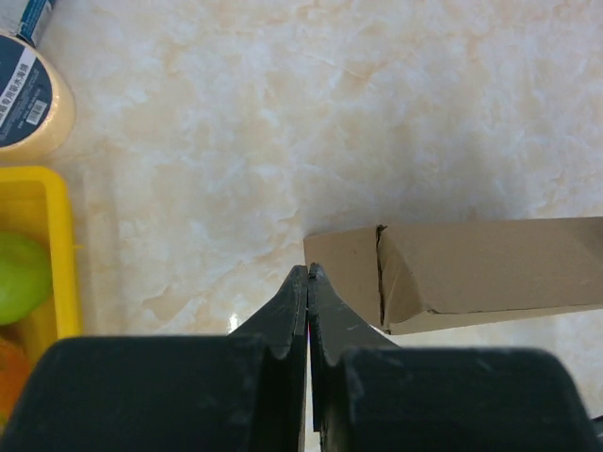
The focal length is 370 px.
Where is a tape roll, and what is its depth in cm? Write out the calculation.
Position in the image: (36, 99)
Opposite edges: (37, 52), (37, 156)
Apparent span = 156 − 52 = 104 px
Physical span ≈ 8.6 cm
Depth = focal length × physical span / apparent span = 370 × 8.6 / 104 = 30.6 cm
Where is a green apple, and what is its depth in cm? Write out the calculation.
Position in the image: (25, 273)
Opposite edges: (25, 236), (25, 315)
Apparent span = 315 − 236 = 79 px
Physical span ≈ 6.2 cm
Depth = focal length × physical span / apparent span = 370 × 6.2 / 79 = 29.0 cm
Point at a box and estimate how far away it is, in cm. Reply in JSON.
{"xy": [413, 278], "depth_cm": 17.9}
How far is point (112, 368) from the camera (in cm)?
3.3
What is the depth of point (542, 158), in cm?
46.1
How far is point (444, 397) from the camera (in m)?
0.031
